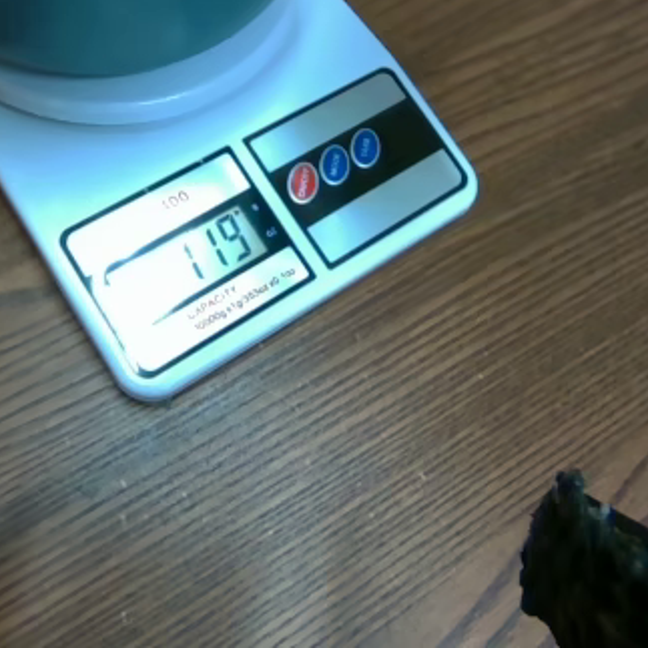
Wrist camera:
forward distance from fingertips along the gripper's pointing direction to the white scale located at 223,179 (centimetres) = 14.9
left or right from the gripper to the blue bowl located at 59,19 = left
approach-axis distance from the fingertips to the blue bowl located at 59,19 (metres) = 0.108
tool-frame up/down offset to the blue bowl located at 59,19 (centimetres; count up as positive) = 6.1
